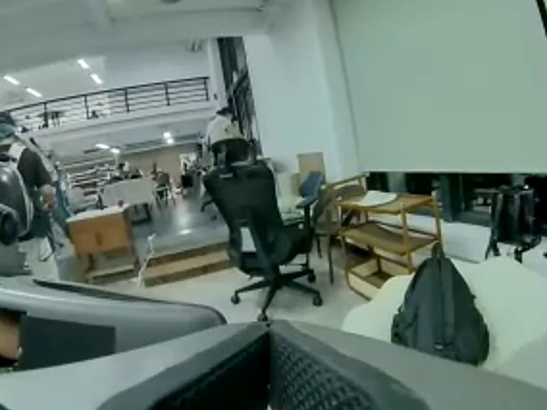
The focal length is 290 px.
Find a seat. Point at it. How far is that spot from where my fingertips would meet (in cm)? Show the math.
Where the fingertips would meet: pixel (254, 313), depth ≈ 10.7 cm
Seat: pixel (241, 191), depth ≈ 167.0 cm
Ahead = object depth - fingertip depth = 167.0 - 10.7 = 156.3 cm
Right of the fingertips ≈ -17.2 cm
Down from the fingertips ≈ 3.5 cm
Straight-line distance = √(ahead² + right² + down²) = √(156.3² + (-17.2)² + 3.5²) = 157.3 cm
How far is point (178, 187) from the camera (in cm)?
422.6
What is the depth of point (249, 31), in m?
3.325
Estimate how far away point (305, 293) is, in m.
1.854
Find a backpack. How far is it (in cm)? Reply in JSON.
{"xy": [438, 322], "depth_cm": 84.0}
